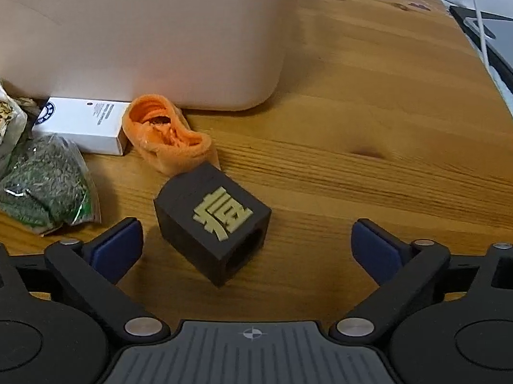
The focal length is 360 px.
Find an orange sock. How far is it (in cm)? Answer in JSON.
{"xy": [167, 139], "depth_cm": 17.9}
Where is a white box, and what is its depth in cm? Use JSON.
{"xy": [81, 125], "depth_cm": 18.9}
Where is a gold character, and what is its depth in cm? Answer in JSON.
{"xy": [212, 220], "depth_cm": 13.9}
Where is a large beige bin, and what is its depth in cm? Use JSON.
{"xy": [99, 14], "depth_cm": 15.9}
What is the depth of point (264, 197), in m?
0.188
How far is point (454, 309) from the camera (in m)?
0.056
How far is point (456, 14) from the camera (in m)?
0.517
